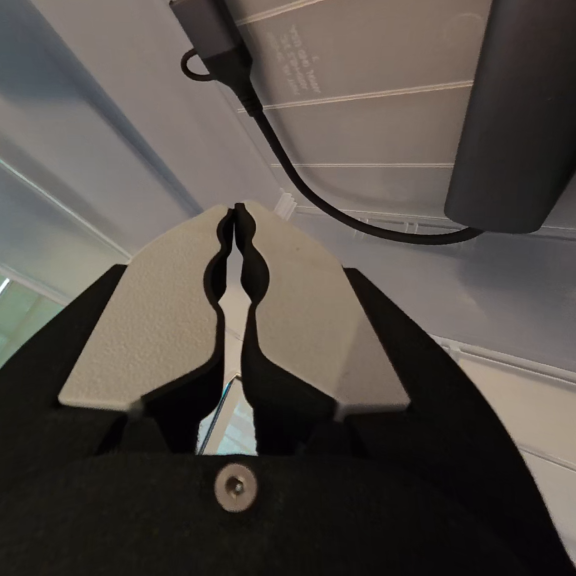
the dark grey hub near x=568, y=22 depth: 7.1 centimeters
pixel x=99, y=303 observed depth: 8.0 centimeters
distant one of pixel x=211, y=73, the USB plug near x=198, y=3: pixel x=211, y=73
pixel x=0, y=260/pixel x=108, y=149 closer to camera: pixel x=0, y=260
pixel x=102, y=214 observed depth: 37.8 centimeters
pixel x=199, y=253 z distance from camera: 9.7 centimeters
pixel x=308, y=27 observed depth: 10.0 centimeters
